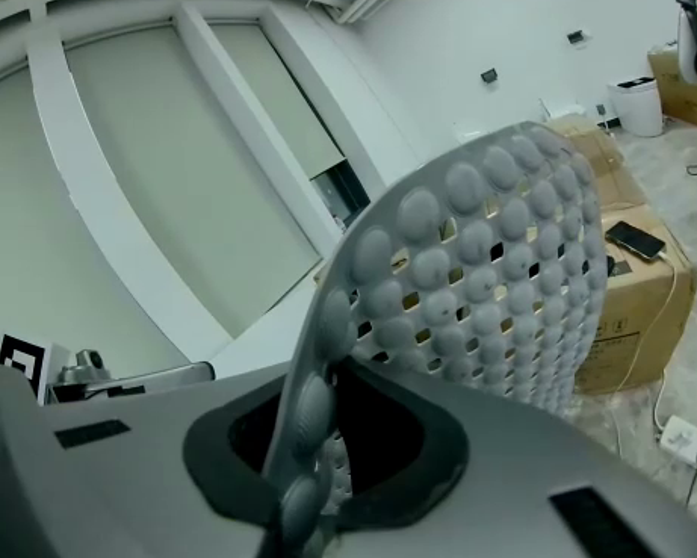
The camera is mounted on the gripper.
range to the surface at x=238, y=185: 46.9 inches
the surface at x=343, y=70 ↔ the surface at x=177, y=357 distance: 103.8 inches
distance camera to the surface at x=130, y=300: 32.3 inches
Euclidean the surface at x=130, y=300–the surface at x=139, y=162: 27.1 inches
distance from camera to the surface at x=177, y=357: 37.8 inches
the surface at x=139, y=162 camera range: 31.4 inches
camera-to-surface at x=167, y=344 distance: 36.7 inches
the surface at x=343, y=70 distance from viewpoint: 65.4 inches
